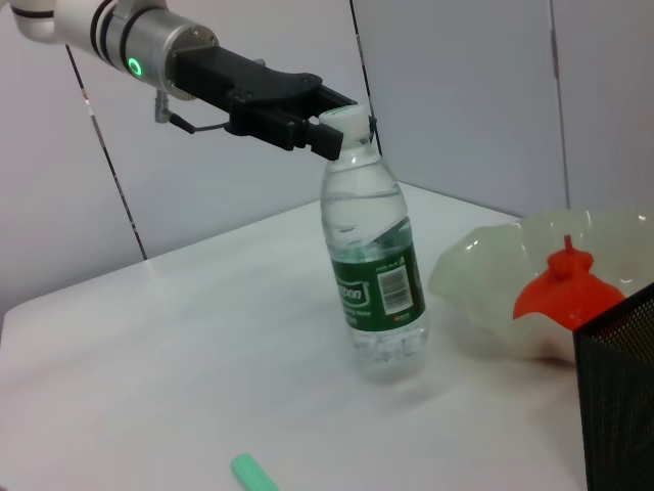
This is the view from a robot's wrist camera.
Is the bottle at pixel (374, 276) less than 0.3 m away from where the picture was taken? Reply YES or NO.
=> NO
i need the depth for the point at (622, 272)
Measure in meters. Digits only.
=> 0.538
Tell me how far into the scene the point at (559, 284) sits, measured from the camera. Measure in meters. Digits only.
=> 0.455
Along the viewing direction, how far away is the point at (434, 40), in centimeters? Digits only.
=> 76.4
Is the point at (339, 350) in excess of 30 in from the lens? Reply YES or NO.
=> NO
